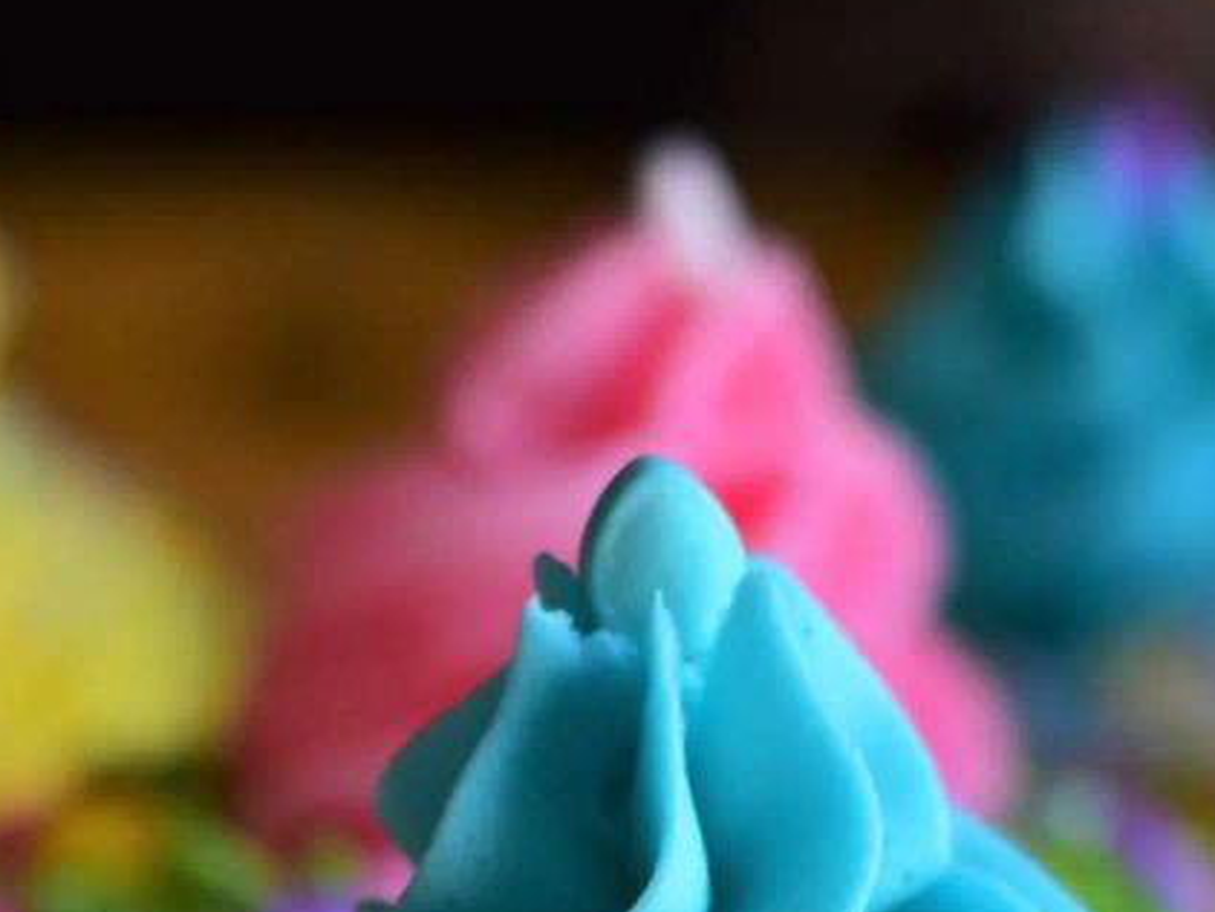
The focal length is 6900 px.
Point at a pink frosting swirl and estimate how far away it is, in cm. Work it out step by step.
Position in the image: (544, 466)
Edge pixels: (255, 662), (855, 396)
Size in pixels = √((855 - 255)² + (662 - 396)²) = 656 px
Real size ≈ 3.8 cm
Depth = focal length · real size / size in pixels = 6900 · 3.8 / 656 = 40.0 cm
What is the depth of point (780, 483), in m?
0.396
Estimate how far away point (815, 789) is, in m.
0.292
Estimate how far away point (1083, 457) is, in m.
0.480
